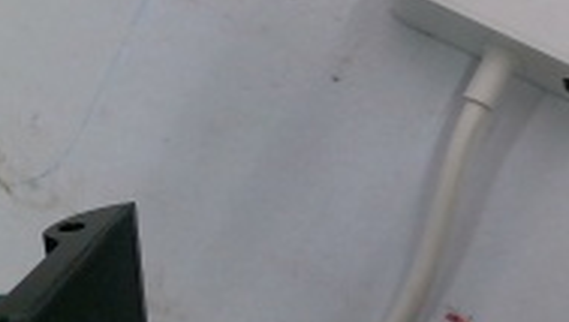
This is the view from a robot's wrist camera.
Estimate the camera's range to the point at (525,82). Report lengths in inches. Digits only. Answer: 8.4
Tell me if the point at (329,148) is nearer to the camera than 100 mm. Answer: No.
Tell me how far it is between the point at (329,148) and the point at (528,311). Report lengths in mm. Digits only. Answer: 85
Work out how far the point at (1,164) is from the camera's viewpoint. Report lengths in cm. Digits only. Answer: 25.1
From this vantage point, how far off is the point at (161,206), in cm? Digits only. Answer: 23.6
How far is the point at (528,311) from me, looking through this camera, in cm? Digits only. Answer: 20.4
